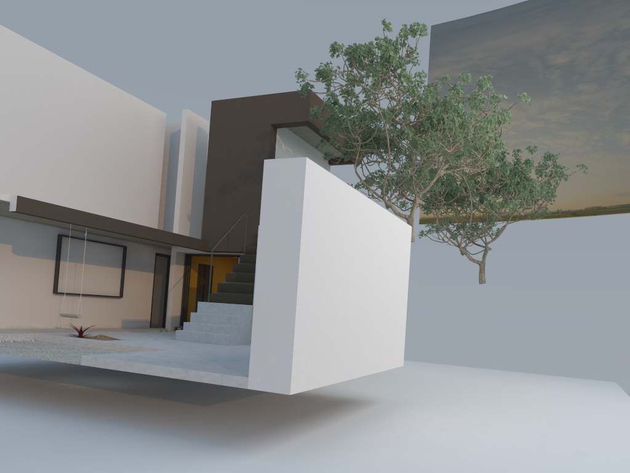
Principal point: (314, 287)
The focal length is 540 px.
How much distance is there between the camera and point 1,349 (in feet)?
24.7

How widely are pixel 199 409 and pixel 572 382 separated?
1117cm

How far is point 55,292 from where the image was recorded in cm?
1167

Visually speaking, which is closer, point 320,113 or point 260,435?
point 260,435

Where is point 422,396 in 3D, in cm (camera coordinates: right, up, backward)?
(201, -203, -1012)

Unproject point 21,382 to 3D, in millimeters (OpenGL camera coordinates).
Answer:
(-4713, -1520, -8714)

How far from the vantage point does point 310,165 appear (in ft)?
18.1

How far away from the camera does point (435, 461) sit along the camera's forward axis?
565 centimetres

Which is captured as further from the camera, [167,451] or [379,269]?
[379,269]

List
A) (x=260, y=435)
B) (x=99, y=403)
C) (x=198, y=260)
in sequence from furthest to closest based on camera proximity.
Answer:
(x=198, y=260) > (x=99, y=403) > (x=260, y=435)

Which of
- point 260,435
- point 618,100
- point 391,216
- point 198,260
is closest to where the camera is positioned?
point 260,435

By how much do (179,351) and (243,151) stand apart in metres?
6.70

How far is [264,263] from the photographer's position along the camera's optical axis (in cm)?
553

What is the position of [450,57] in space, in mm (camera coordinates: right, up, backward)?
(5854, 9974, -23547)

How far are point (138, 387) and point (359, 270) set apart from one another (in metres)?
4.51

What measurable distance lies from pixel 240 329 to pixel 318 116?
586 centimetres

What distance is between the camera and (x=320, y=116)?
38.7 ft

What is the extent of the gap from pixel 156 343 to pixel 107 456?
3.90 meters

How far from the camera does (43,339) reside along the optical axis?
29.7 ft

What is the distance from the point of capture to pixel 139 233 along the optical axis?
11.3 metres

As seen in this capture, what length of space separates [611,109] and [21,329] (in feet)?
64.9

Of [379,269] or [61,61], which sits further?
[61,61]

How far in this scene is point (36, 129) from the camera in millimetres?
11166
